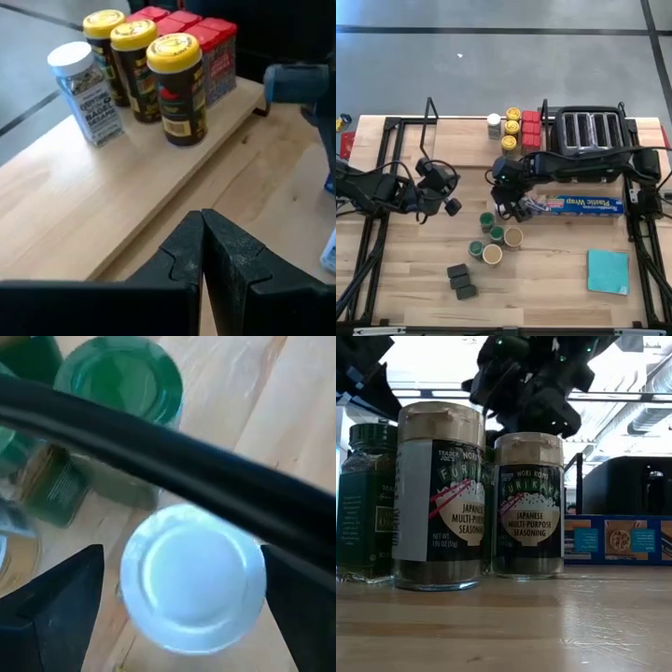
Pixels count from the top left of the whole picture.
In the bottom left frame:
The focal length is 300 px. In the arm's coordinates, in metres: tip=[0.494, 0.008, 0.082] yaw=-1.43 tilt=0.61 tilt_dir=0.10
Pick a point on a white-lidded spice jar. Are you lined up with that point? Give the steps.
White-lidded spice jar: at (193, 576)
Where the gripper would land if lowered vertically: (184, 557)
Gap right in the image: about 0.000 m
Gap up in the image: about -0.007 m
Image right, in the arm's axes = (cos(yaw), sin(yaw)) = (cos(-1.43), sin(-1.43)) = (0.140, -0.990)
Image up, in the arm's axes = (-sin(yaw), cos(yaw)) = (0.990, 0.140)
Move = gap right * image right + gap up * image up = 0.000 * (0.140, -0.990) + (-0.007) * (0.990, 0.140) = (-0.007, -0.001) m
Goal = tip + move = (0.494, 0.008) + (-0.007, -0.001) = (0.487, 0.007) m
Length of the move = sqrt((-0.007)^2 + (-0.001)^2) = 0.007 m
Lined up (within 0.02 m)? 0.007 < 0.02, so yes
